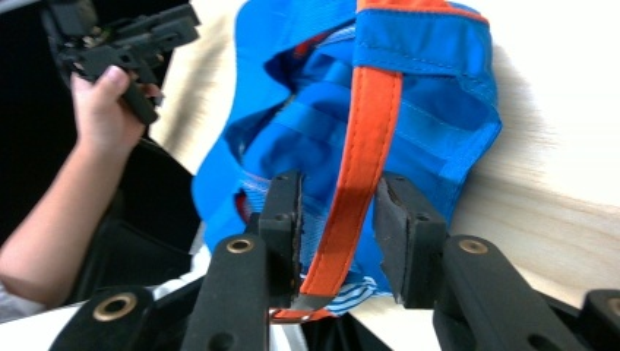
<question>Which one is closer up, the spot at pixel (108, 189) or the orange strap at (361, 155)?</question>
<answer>The orange strap at (361, 155).</answer>
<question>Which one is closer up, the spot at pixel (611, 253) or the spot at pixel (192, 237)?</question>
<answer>The spot at pixel (611, 253).</answer>
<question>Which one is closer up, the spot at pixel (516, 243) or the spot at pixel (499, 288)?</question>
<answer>The spot at pixel (499, 288).</answer>
